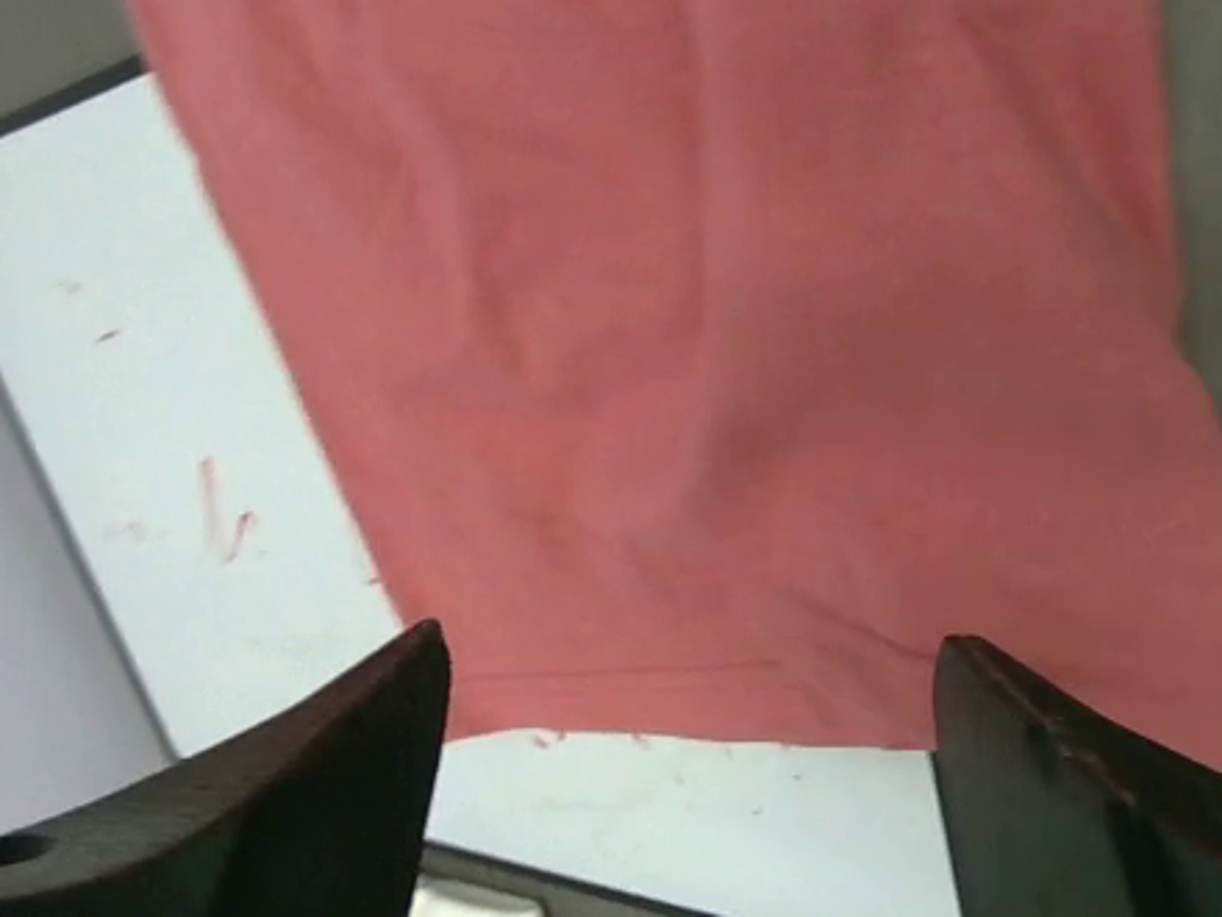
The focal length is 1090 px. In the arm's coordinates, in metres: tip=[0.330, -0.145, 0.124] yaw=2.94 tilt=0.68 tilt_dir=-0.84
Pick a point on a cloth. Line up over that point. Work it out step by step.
Cloth: pixel (690, 198)
Where the gripper would land: (980, 398)
Gap right in the image: about -0.072 m
Gap up in the image: about 0.032 m
Image right, in the arm's axes = (cos(yaw), sin(yaw)) = (cos(2.94), sin(2.94)) = (-0.980, 0.200)
Image up, in the arm's axes = (-sin(yaw), cos(yaw)) = (-0.200, -0.980)
Move = gap right * image right + gap up * image up = -0.072 * (-0.980, 0.200) + 0.032 * (-0.200, -0.980) = (0.064, -0.046) m
Goal = tip + move = (0.330, -0.145) + (0.064, -0.046) = (0.394, -0.191) m
Length of the move = sqrt(0.064^2 + (-0.046)^2) = 0.079 m
Already lined up (within 0.02 m)? 0.079 >= 0.02, so no
